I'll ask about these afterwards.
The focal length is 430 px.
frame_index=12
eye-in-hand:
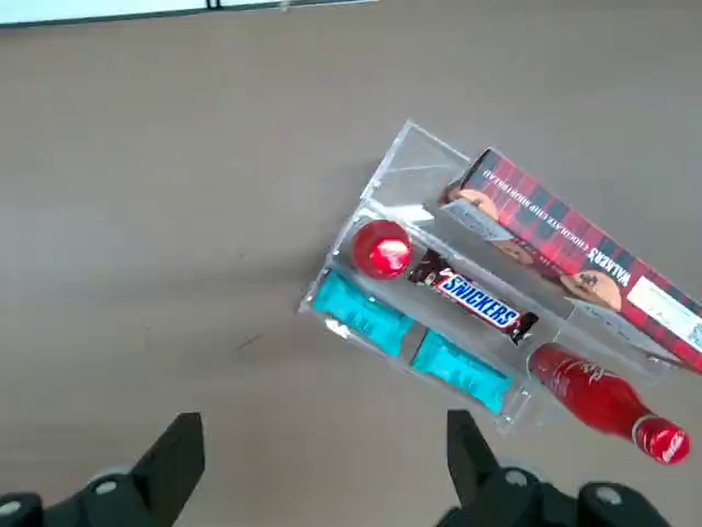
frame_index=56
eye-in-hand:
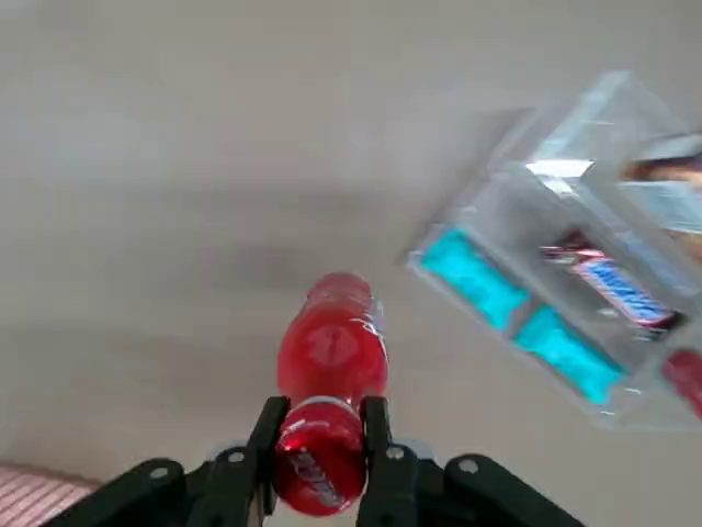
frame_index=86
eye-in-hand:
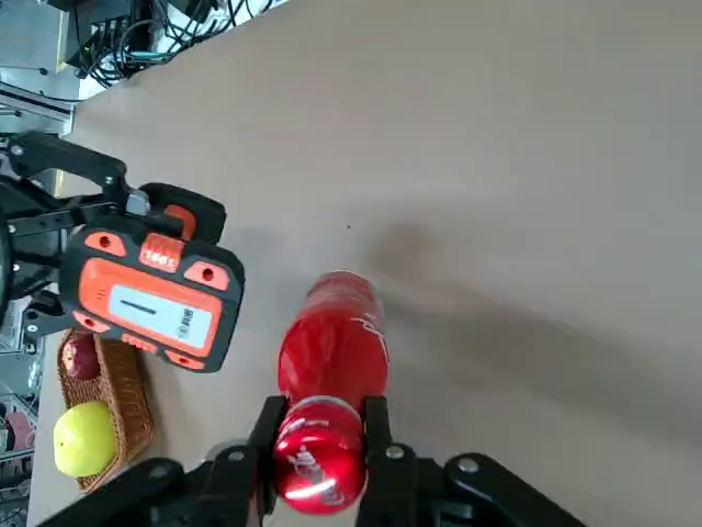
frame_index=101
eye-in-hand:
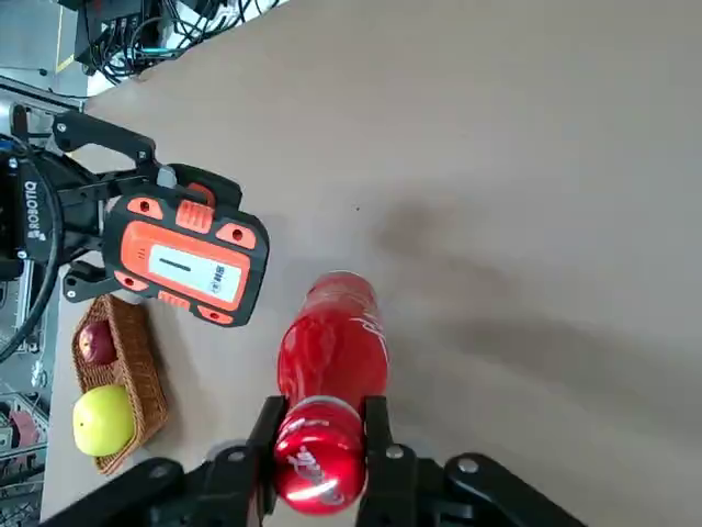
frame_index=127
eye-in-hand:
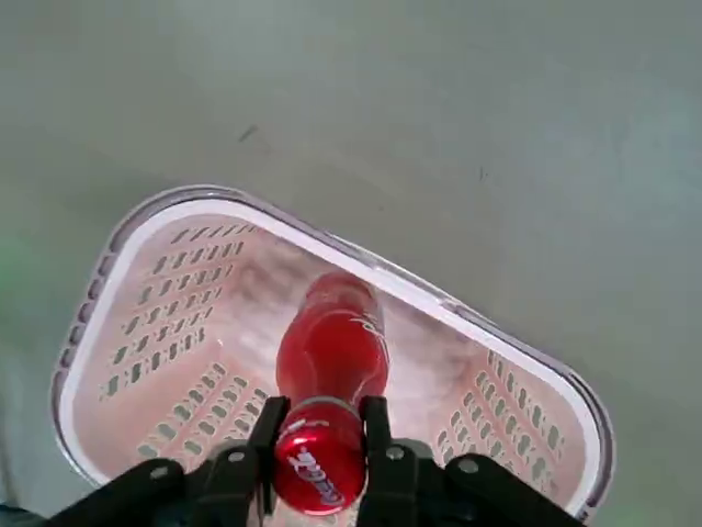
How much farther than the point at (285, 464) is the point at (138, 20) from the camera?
0.239 metres
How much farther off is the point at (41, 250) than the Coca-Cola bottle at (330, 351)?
0.250 metres
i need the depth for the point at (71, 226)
0.407 metres
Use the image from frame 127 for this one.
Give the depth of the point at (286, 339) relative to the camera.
0.186 metres
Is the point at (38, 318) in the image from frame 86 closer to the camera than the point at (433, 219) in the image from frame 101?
yes
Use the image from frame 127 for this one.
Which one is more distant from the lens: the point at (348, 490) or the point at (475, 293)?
the point at (475, 293)
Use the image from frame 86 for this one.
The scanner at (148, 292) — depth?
0.231 metres
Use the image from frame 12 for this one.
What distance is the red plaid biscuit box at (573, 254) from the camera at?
0.306 metres
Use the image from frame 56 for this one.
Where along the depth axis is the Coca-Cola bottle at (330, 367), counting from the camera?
0.159 metres
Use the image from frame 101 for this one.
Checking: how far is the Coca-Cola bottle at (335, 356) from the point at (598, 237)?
0.264 metres
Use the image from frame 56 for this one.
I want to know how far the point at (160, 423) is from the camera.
0.605 metres
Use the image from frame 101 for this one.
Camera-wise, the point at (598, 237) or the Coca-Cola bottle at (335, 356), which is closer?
the Coca-Cola bottle at (335, 356)
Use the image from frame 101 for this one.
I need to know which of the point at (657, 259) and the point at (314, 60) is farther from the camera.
the point at (314, 60)
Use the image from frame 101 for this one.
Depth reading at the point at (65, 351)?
0.976 metres
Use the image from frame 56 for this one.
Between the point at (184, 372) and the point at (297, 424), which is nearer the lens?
the point at (297, 424)
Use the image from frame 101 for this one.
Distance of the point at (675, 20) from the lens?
0.309 metres
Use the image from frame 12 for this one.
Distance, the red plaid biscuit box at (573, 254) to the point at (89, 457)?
0.629 metres
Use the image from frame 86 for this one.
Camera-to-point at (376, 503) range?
0.082 metres
